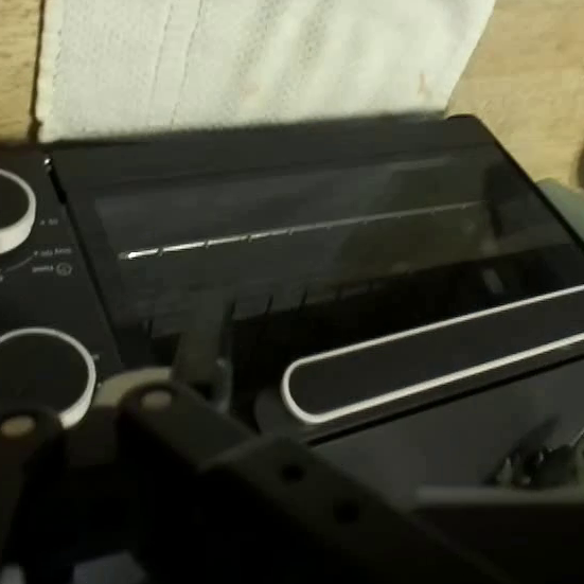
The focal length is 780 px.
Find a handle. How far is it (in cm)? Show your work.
Location: (466, 350)
Edge pixels: (454, 318), (470, 378)
Size in the image = √((470 − 454)² + (378 − 318)²) = 62 px
Actual size ≈ 2.9 cm
Distance from the camera = focal length × actual size ÷ size in the image = 780 × 2.9 ÷ 62 = 36.5 cm
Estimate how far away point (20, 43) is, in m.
0.361
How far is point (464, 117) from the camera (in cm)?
53.5
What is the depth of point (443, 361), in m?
0.354
